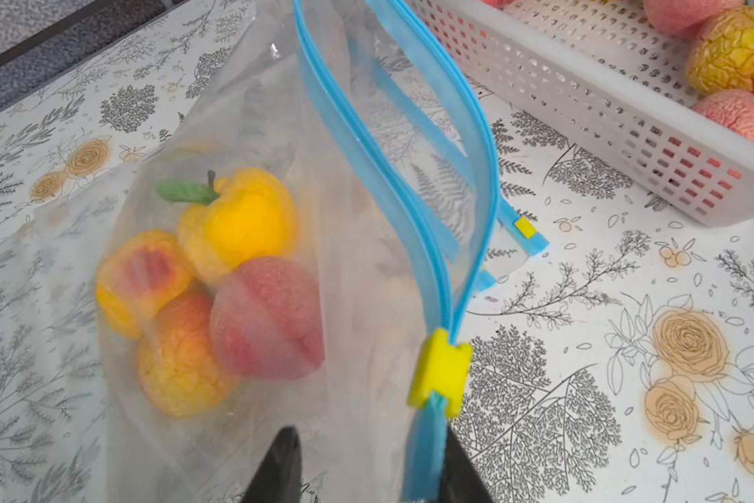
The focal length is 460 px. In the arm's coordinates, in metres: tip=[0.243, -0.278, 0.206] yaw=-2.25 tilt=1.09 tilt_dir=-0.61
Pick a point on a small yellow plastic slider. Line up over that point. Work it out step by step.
Small yellow plastic slider: at (430, 369)
Spot straight below the gripper: (408, 499)
Offset right in the picture ≈ 0.016 m
Offset up in the picture ≈ 0.009 m
Picture right, in the arm's axes = (cos(yaw), sin(yaw)) = (cos(-2.25), sin(-2.25)) = (-0.628, -0.778)
Picture up, in the arm's axes = (-sin(yaw), cos(yaw)) = (0.778, -0.628)
Move = offset right × picture right + offset up × picture up = 0.016 × (-0.628, -0.778) + 0.009 × (0.778, -0.628) = (-0.003, -0.018) m
Goal = tip + move = (0.243, -0.278) + (-0.003, -0.018) = (0.240, -0.296) m
Distance to move = √((-0.003)² + (-0.018)²) = 0.018 m
Already lined up (within 0.02 m)? 0.018 < 0.02, so yes
